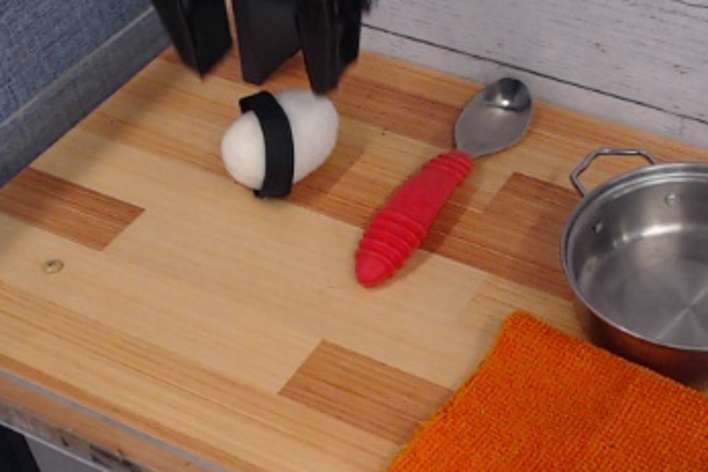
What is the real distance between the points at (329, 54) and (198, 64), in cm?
6.4
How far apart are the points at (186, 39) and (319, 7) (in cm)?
6.8
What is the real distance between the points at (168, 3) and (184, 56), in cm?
2.6
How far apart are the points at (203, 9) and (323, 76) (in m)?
0.06
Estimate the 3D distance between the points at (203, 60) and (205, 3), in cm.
2.3
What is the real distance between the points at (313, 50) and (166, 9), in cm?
6.2
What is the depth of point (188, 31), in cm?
48.5
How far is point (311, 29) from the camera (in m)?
0.46
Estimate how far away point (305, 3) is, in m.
0.45
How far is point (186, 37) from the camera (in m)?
0.49
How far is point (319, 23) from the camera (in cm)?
45.7
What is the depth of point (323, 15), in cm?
45.4
